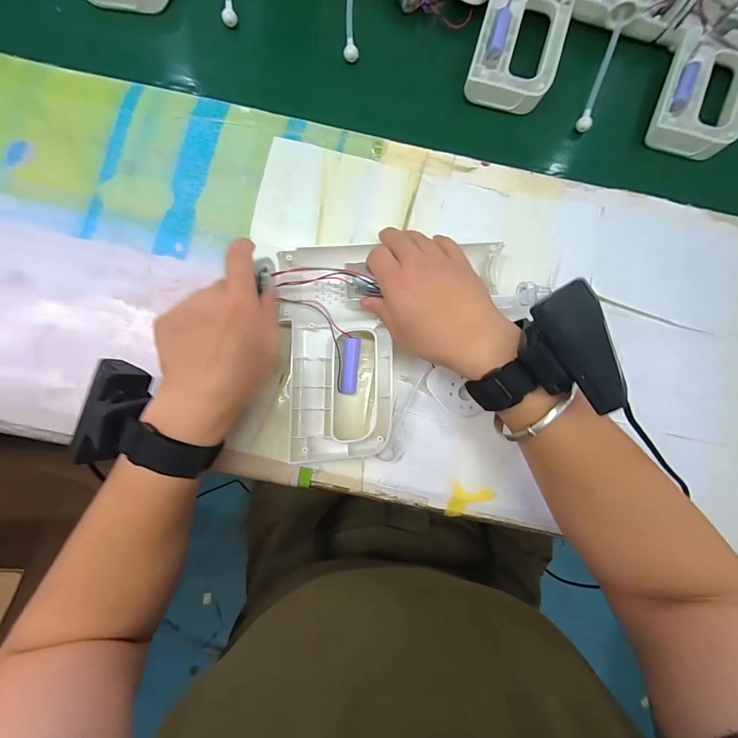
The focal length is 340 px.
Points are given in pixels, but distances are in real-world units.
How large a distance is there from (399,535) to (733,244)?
45.8 cm

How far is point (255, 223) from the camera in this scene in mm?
321

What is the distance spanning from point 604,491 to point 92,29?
130.1cm

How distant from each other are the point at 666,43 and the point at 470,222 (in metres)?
0.31

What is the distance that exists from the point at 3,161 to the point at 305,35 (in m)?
0.33

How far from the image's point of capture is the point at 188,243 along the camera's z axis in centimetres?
32.0

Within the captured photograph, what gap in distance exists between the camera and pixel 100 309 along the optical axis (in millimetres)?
310

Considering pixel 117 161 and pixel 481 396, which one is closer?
pixel 481 396

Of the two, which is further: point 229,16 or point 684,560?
point 229,16

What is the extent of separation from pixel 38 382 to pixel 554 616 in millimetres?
663

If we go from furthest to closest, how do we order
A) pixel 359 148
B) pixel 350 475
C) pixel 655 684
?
pixel 359 148 → pixel 350 475 → pixel 655 684

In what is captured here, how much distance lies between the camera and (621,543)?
0.690 ft

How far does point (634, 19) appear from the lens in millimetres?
367

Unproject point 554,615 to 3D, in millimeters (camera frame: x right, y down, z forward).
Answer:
(258, 343, 467)

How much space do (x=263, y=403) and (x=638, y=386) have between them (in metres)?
0.42

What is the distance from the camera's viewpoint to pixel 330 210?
324 millimetres

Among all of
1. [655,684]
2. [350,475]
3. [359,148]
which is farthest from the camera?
[359,148]

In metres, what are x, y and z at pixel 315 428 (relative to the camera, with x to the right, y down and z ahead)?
(-0.047, 0.053, 0.296)

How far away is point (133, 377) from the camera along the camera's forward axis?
0.24 meters

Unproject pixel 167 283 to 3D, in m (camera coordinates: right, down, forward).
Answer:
(-0.189, -0.080, 0.315)

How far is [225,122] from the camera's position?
1.083 ft

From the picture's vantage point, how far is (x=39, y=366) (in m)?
0.30
